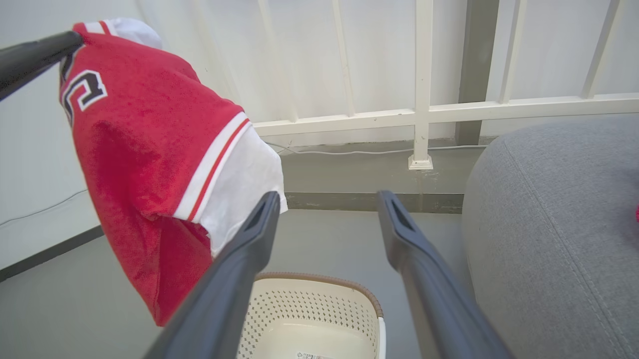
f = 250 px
**Taking depth into account, what's the distance between the spot at (x=65, y=17) and the spot at (x=181, y=231)? I need it in cm. Answer in JSON.**
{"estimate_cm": 90.4}

**How far do you reckon the spot at (x=148, y=73) is from the spot at (x=503, y=153)? I need it in cm. Answer in JSON.**
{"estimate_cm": 44.6}

**Depth check: which is nearer the camera, the spot at (x=503, y=153) or the spot at (x=181, y=231)? Answer in JSON.**
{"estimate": "spot at (x=181, y=231)"}

**How far from the camera would you say the spot at (x=522, y=296) is? I need it in cm. Answer in JSON.**
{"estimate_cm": 24.5}

**Let me check the distance from the spot at (x=305, y=62) to the spot at (x=135, y=35). I need it in cm. Answer in JSON.**
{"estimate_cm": 81.7}

**Which of the spot at (x=305, y=62) and the spot at (x=135, y=35) is the camera farther from? Answer in JSON.**
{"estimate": "spot at (x=305, y=62)"}

